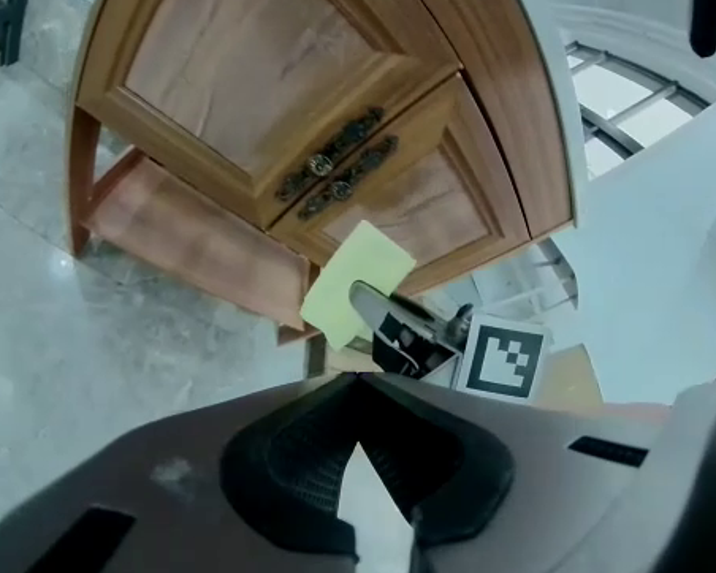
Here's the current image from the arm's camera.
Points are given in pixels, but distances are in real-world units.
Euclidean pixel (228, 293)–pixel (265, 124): 399 millimetres
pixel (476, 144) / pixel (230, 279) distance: 518 millimetres
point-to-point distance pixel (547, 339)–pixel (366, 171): 219 millimetres
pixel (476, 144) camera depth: 199 millimetres
